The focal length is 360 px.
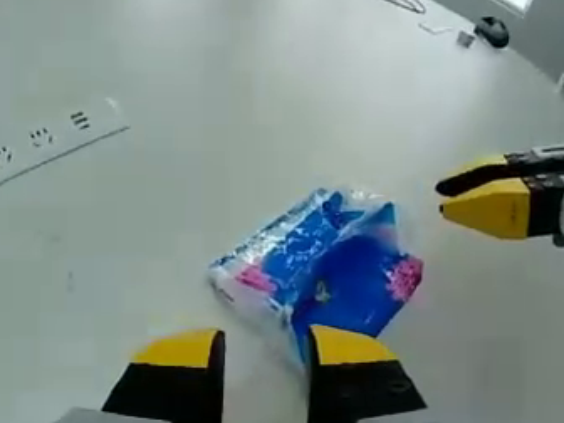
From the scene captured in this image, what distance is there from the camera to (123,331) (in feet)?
0.605

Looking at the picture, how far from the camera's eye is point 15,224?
199 mm

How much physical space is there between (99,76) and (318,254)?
298 millimetres

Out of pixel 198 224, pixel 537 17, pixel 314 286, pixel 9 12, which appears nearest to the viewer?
pixel 314 286

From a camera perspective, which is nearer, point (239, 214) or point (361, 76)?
point (239, 214)

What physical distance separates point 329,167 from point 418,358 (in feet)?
0.614

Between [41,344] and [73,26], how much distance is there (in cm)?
44.3

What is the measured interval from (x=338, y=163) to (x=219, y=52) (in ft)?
0.743

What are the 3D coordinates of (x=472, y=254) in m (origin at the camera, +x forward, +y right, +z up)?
(0.304, 0.183, -0.045)

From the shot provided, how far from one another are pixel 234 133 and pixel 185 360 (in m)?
0.267

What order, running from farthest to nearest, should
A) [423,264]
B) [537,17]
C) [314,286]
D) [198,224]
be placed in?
[537,17] → [423,264] → [198,224] → [314,286]

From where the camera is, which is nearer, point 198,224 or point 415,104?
point 198,224

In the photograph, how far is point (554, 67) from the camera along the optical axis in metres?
1.421

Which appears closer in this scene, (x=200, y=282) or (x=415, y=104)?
(x=200, y=282)

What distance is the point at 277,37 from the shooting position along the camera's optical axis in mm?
500

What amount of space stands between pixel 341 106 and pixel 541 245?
0.305 m

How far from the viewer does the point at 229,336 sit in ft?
0.666

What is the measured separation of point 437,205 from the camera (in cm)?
33.5

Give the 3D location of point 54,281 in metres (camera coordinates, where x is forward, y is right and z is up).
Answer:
(0.187, -0.142, -0.048)

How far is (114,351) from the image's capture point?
0.575 feet

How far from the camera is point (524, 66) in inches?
41.92

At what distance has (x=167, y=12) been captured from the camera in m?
0.478

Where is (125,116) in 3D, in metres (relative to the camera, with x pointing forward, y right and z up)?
(0.298, -0.146, 0.086)
